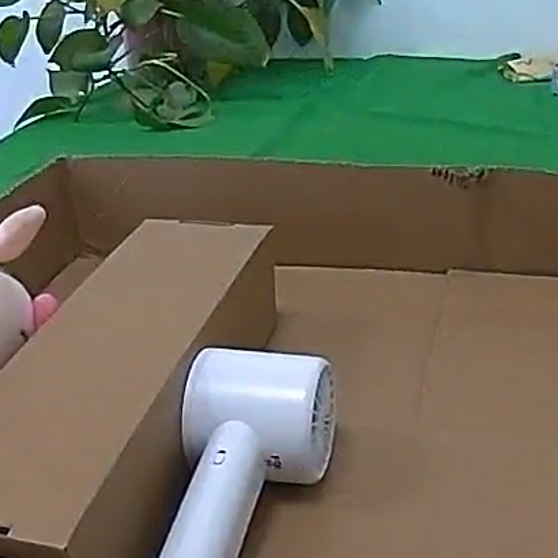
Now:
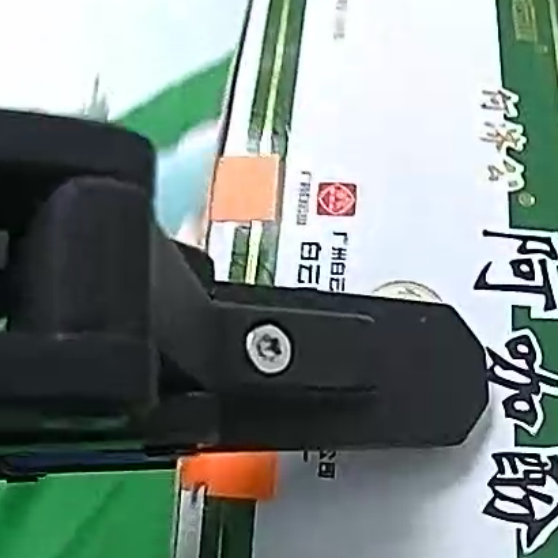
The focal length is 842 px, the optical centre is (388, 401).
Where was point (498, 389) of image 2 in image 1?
out of view
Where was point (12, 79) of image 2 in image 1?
out of view
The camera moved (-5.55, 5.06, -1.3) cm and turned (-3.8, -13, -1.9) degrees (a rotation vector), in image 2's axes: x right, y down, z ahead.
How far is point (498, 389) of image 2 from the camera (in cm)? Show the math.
Match in image 1: out of view, so can't triangulate
Depth ≈ 12.1 cm
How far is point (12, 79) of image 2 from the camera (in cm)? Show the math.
Match in image 1: out of view, so can't triangulate
Depth ≈ 168.6 cm
